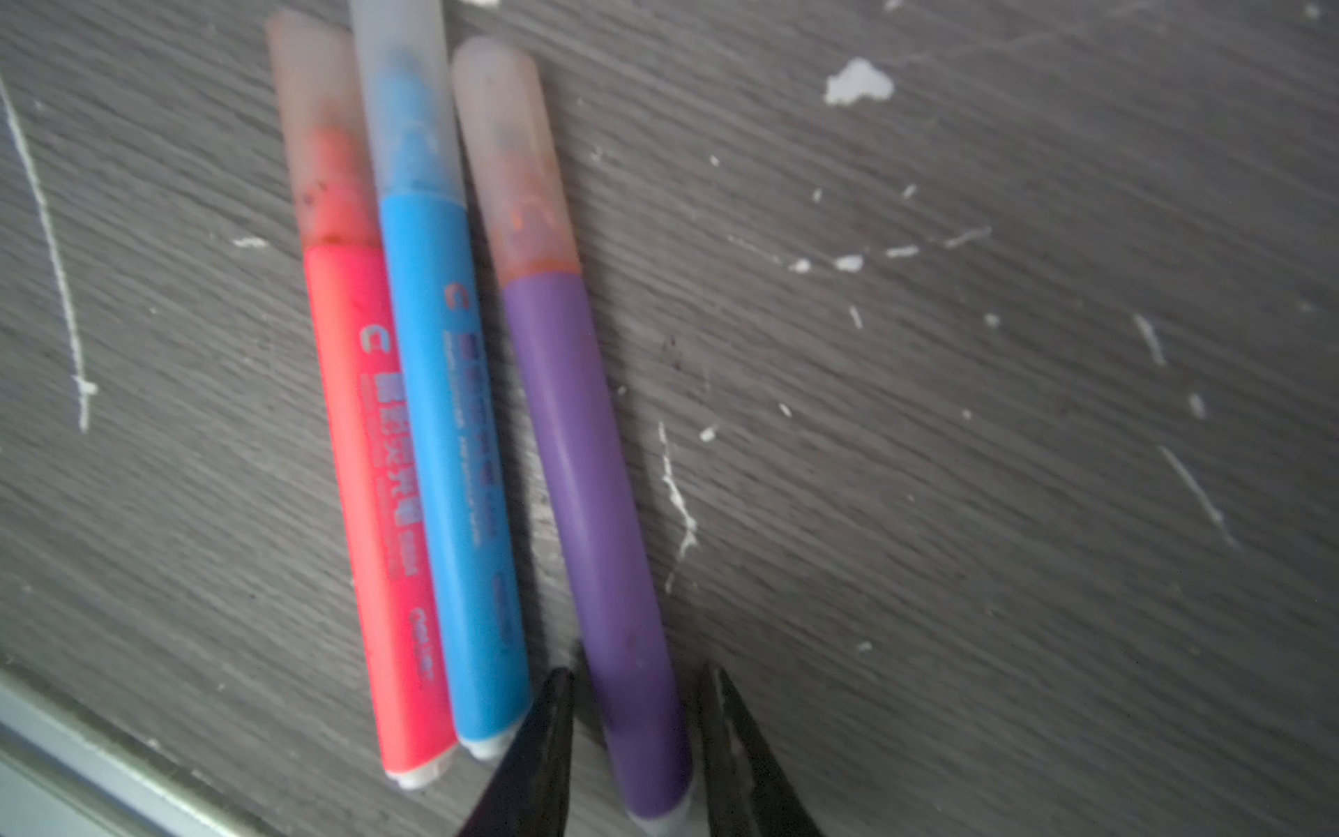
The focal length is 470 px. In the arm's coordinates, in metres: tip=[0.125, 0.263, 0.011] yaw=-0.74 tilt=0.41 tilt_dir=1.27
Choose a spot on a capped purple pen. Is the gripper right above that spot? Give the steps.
Capped purple pen: pixel (579, 448)
Going straight down, the gripper lands at: (637, 690)
Gap right in the image ≈ -0.008 m
Gap up in the image ≈ 0.047 m
Image right, in the arm's axes = (cos(yaw), sin(yaw)) = (cos(-0.74), sin(-0.74)) = (0.738, -0.674)
Image up, in the arm's axes = (-sin(yaw), cos(yaw)) = (0.674, 0.738)
Move = gap right × image right + gap up × image up = -0.008 × (0.738, -0.674) + 0.047 × (0.674, 0.738) = (0.026, 0.040) m
New position = tip + move = (0.125, 0.263) + (0.026, 0.040) = (0.151, 0.303) m
Length of the move = √(0.026² + 0.040²) = 0.048 m
Lined up (within 0.02 m)? 0.048 ≥ 0.02, so no
